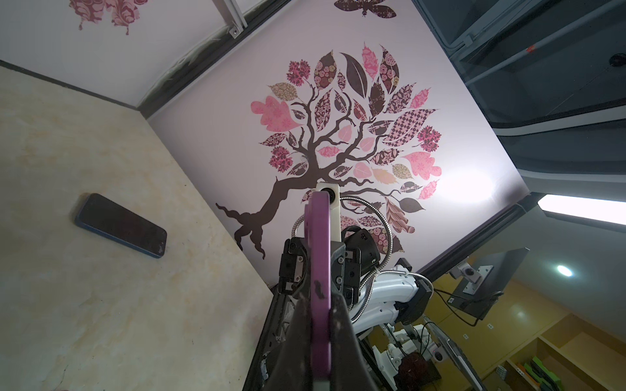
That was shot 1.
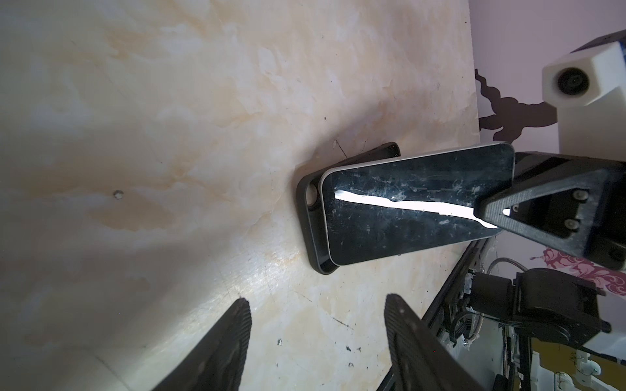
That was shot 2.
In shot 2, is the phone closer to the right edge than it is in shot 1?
yes
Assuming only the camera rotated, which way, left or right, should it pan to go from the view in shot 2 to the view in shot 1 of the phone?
right
